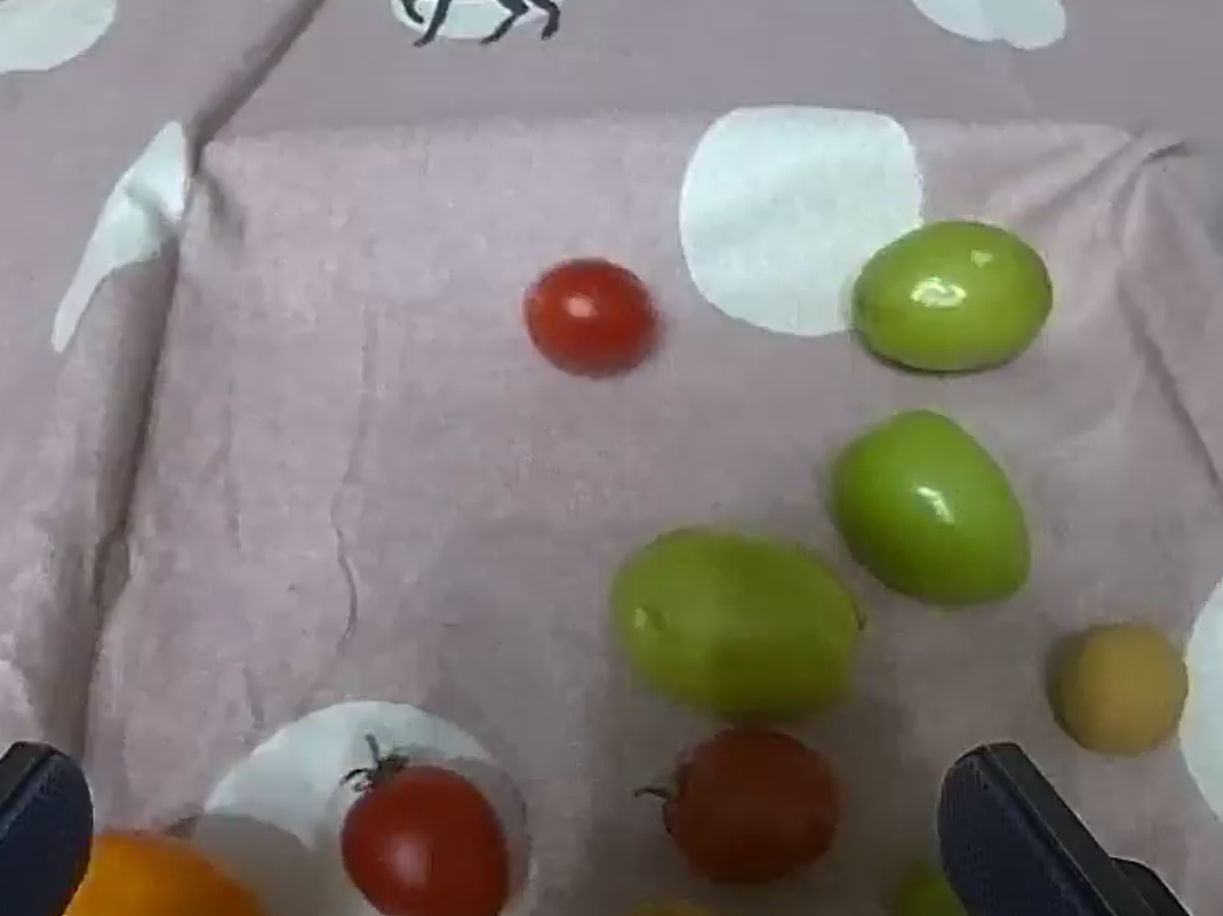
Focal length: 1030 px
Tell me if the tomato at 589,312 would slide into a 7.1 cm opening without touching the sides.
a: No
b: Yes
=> b
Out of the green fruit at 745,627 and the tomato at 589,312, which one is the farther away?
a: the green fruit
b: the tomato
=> b
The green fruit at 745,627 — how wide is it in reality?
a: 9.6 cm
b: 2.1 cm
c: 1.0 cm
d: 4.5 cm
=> d
